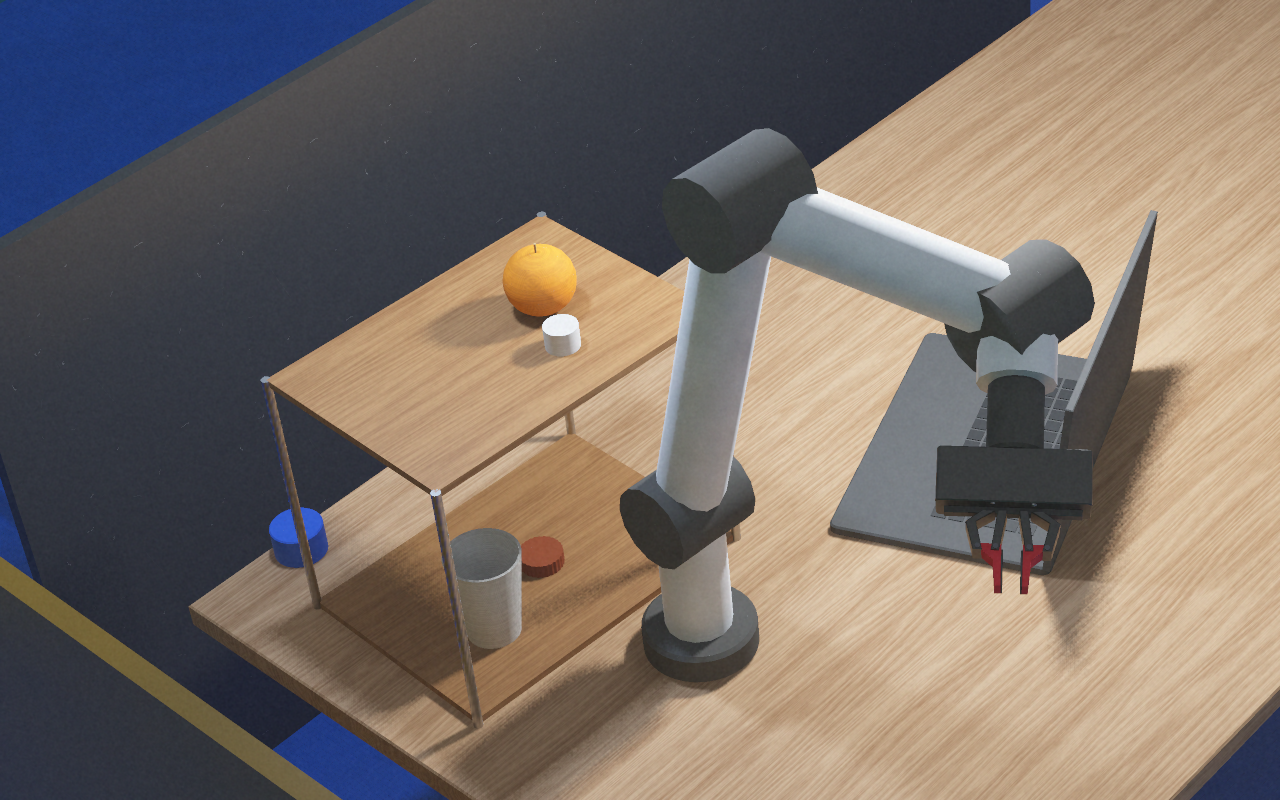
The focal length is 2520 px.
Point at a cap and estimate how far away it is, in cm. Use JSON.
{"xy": [542, 556], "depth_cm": 264.3}
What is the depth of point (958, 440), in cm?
274.9
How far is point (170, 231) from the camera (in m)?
2.858
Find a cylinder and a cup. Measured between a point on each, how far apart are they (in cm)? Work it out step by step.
Cylinder: at (289, 539), depth ≈ 268.1 cm
Cup: at (489, 585), depth ≈ 249.5 cm
Gap in the image plane ≈ 22.7 cm
Depth gap = 268.1 - 249.5 = 18.6 cm
Distance = sqrt(gap in the image plane^2 + depth gap^2) = sqrt(22.7^2 + 18.6^2) = 29.3 cm
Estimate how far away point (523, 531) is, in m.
2.701
